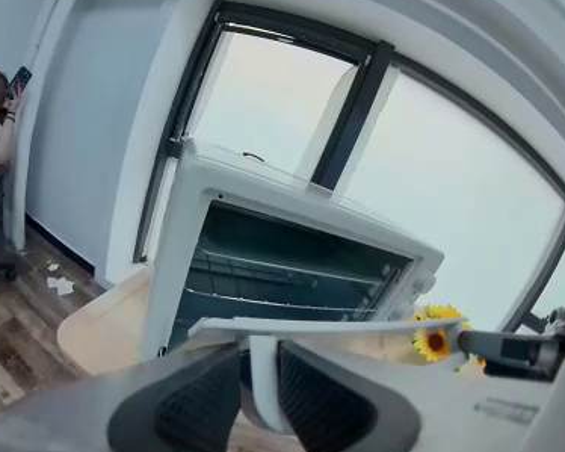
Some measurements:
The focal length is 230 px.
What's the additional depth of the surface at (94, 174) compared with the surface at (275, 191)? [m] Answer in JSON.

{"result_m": 0.739}

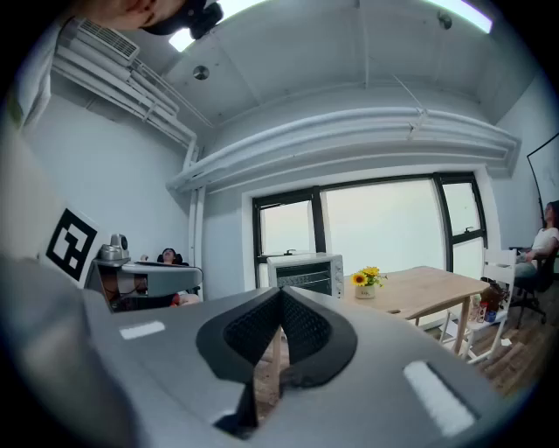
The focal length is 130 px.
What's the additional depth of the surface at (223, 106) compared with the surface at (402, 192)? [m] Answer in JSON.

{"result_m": 0.299}

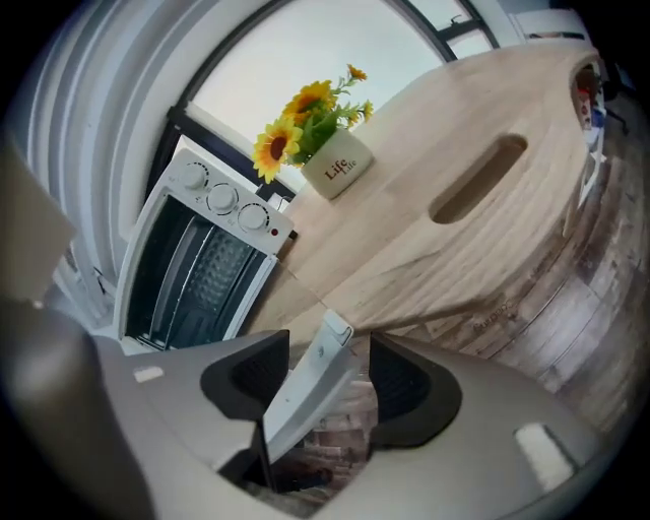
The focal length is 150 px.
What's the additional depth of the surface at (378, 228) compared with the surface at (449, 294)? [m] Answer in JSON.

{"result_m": 0.071}

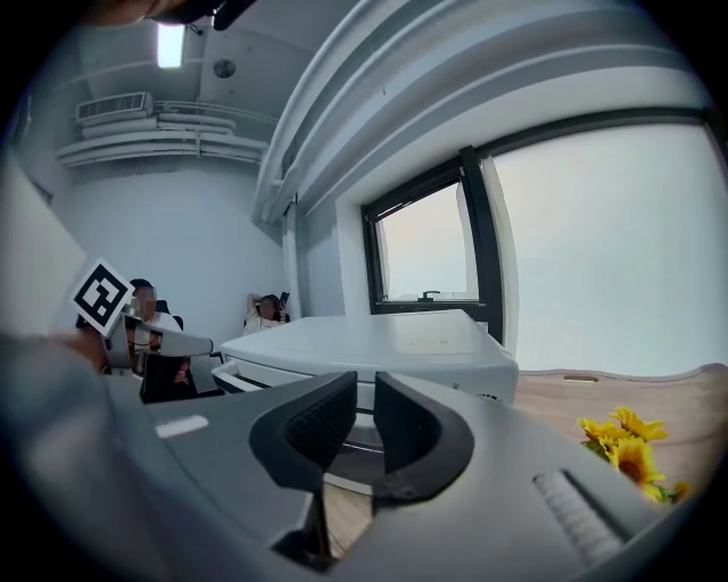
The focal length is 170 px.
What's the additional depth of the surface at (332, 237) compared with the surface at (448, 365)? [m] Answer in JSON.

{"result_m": 1.199}

